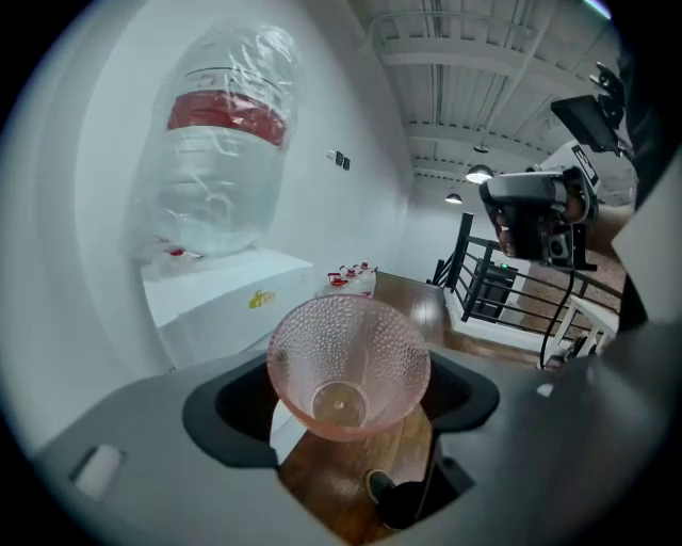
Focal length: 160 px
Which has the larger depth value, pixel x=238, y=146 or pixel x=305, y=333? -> Pixel x=238, y=146
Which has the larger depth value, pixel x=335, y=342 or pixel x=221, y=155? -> Pixel x=221, y=155
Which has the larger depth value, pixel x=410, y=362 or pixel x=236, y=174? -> Pixel x=236, y=174
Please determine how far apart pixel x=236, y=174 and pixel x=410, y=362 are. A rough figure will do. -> 13in
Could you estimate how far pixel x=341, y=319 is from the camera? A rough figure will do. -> 4in
